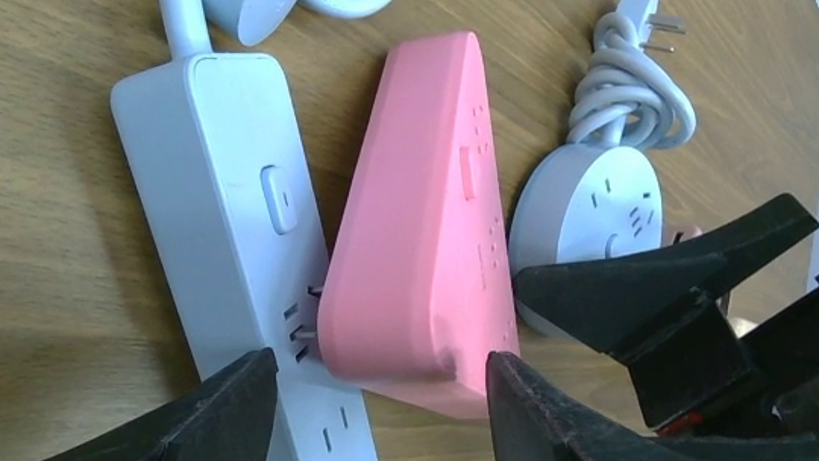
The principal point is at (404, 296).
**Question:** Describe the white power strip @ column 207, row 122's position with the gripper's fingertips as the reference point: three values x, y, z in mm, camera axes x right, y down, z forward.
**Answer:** (-39, -56, -16)

